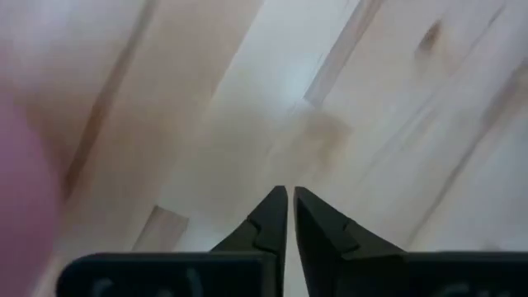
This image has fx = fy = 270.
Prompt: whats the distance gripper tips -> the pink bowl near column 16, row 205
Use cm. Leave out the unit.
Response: 15.2

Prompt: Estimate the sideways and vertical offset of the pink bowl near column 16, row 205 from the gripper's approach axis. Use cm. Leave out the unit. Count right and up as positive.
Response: -14.7, -2.3

